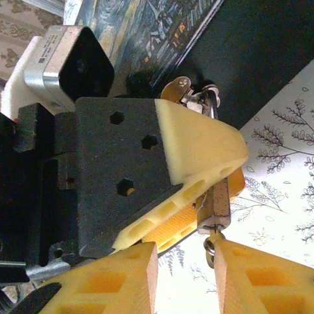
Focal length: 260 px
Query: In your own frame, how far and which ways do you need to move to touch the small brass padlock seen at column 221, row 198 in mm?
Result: Right by 14 mm, up by 14 mm, forward by 15 mm.
